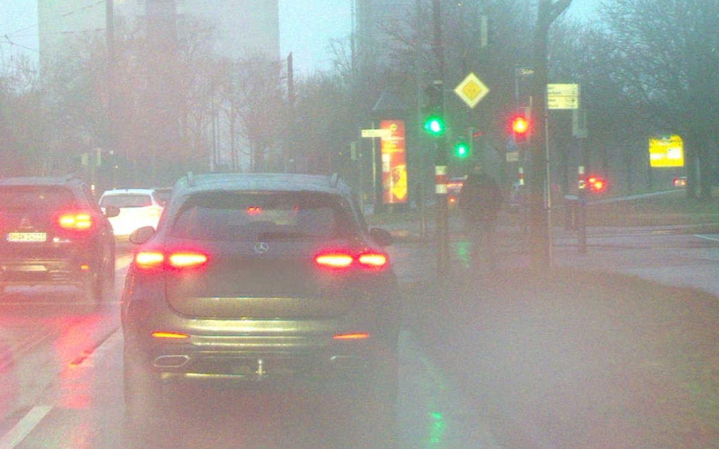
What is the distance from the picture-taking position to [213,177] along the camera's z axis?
43.0 ft

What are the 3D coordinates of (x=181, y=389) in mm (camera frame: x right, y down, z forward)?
(-1112, 1027, 12987)

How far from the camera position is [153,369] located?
42.8 ft

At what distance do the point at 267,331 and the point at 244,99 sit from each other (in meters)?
1.46

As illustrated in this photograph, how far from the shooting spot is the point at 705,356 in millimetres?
14547

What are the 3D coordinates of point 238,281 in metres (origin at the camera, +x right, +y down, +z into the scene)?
(-0.75, 0.35, 12.97)

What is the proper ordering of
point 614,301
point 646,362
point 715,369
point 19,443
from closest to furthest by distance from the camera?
1. point 19,443
2. point 715,369
3. point 646,362
4. point 614,301

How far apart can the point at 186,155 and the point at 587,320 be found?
660 centimetres

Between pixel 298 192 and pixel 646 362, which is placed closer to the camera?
pixel 298 192

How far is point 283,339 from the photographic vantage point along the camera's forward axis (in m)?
13.0

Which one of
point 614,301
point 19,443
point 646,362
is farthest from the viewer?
point 614,301

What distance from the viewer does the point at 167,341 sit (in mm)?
13038

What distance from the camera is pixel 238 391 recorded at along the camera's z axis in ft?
42.7

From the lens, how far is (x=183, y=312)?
1307 cm

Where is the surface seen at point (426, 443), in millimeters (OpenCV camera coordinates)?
(420, 1358, 12963)

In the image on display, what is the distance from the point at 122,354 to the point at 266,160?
59.3 inches

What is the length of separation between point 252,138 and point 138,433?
77.4 inches

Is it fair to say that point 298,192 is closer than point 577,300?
Yes

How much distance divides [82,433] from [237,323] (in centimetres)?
120

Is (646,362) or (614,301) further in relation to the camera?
(614,301)

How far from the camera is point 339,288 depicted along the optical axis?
1310 cm

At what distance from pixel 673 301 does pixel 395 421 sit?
7.23 m

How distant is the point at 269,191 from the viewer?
13.1 m
